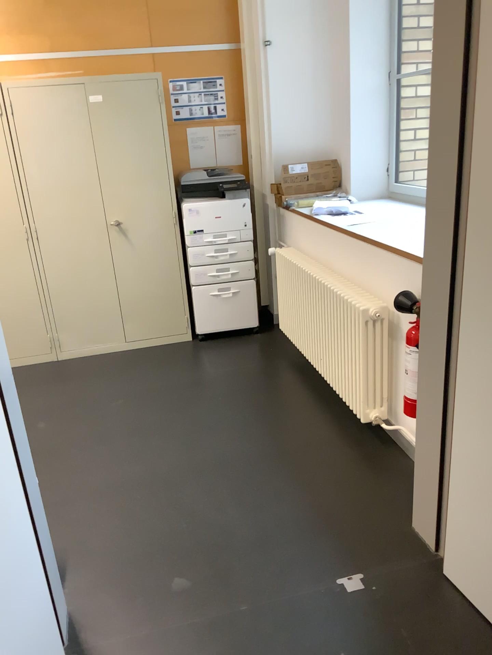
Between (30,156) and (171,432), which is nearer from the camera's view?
(171,432)

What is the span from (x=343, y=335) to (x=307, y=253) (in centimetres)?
92

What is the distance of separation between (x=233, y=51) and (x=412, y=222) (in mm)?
2152

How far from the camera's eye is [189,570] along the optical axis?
1.98 m

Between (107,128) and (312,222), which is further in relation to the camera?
(107,128)

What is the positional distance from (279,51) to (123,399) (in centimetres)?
264

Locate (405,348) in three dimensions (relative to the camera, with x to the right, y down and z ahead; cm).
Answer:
(66, 11, 225)

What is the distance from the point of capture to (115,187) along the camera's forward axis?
3748 mm

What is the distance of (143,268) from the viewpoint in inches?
156

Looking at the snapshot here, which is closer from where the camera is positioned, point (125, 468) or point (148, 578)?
point (148, 578)

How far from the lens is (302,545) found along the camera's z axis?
2.06 meters

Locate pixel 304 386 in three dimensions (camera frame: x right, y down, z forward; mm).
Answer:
(365, 402, 3309)

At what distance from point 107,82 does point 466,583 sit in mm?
3389

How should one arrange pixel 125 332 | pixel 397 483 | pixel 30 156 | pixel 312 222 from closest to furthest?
1. pixel 397 483
2. pixel 312 222
3. pixel 30 156
4. pixel 125 332

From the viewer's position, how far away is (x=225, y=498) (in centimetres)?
236

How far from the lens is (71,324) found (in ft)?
13.1

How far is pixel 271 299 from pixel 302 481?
6.76ft

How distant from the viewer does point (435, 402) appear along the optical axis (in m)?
1.78

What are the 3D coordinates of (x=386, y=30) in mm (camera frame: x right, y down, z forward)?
(944, -1927, 3619)

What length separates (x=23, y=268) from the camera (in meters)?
3.78

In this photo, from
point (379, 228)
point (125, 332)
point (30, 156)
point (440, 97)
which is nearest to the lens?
point (440, 97)

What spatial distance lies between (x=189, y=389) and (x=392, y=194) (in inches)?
80.4

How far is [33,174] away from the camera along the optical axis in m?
3.60
